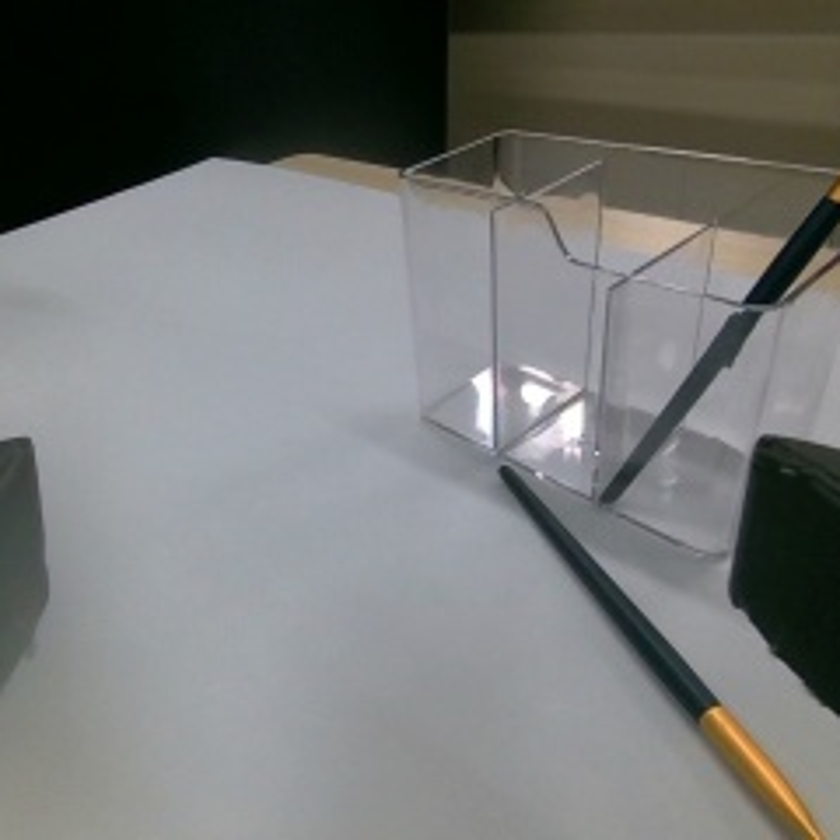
Q1. Report the depth value at the organizer. Report lengths in mm. No need to be exact. Answer in a sentence.
A1. The distance from the camera to the organizer is 248 mm.

Q2. Does the organizer measure less than 63 mm from side to side?
A2. nope

